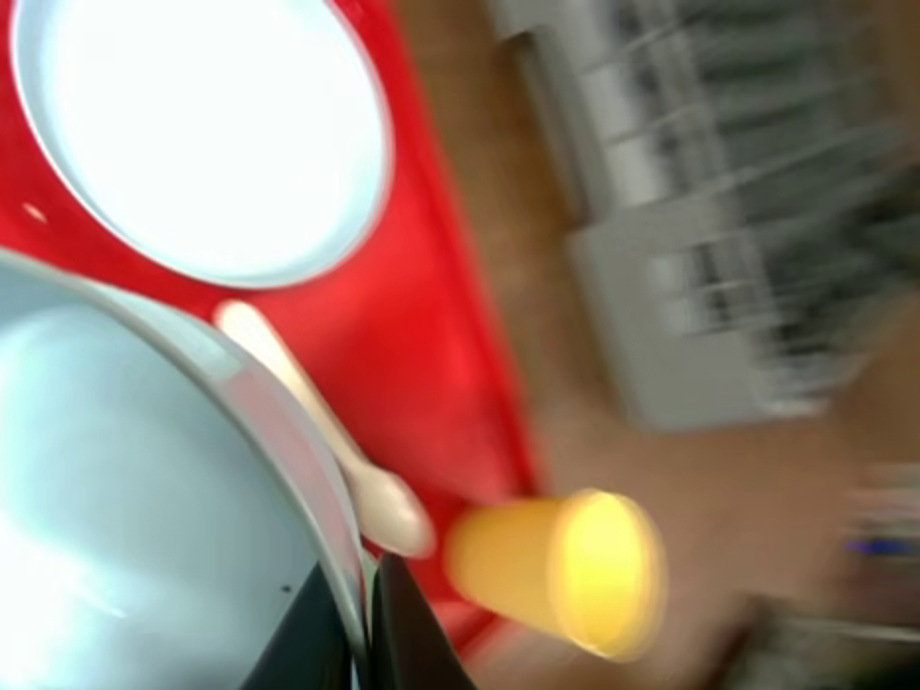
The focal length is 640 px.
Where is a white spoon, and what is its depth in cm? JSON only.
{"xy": [394, 520], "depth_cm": 32.7}
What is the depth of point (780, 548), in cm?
56.5
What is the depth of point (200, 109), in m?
0.31
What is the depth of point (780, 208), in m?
0.59
